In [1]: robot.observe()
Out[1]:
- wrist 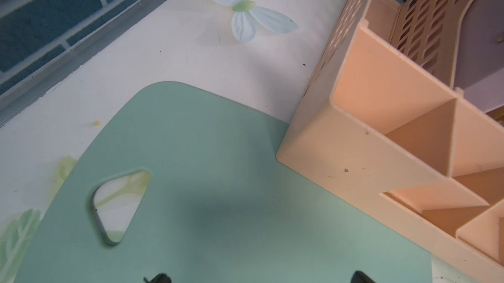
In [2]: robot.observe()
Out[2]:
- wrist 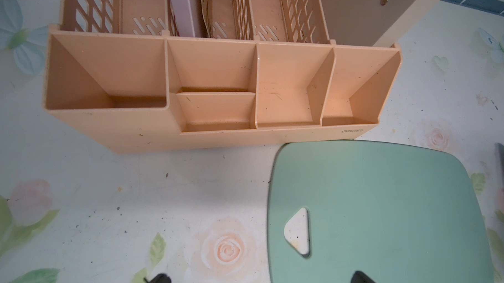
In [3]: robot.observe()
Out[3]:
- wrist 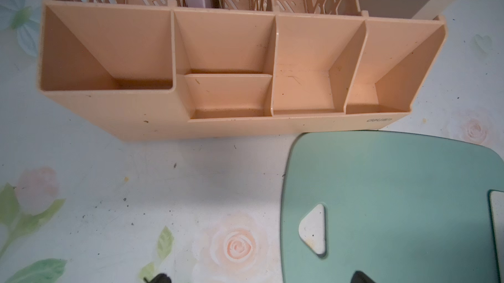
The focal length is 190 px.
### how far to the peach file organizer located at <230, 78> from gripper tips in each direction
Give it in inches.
Left by 1.1 inches, up by 3.0 inches, forward by 4.7 inches

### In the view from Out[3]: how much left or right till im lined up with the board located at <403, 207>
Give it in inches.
Right by 7.3 inches

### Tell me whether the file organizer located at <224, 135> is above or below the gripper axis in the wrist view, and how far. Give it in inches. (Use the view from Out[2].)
Up by 0.8 inches

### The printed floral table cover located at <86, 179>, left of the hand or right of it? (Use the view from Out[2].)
Left

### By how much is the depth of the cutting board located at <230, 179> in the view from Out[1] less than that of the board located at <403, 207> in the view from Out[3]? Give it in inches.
2.9 inches

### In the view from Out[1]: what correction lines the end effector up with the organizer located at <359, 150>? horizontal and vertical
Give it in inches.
Right by 2.3 inches, up by 1.7 inches

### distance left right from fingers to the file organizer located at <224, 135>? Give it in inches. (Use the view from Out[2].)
Left by 1.6 inches

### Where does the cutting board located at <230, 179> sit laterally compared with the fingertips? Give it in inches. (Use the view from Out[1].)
Left by 1.1 inches

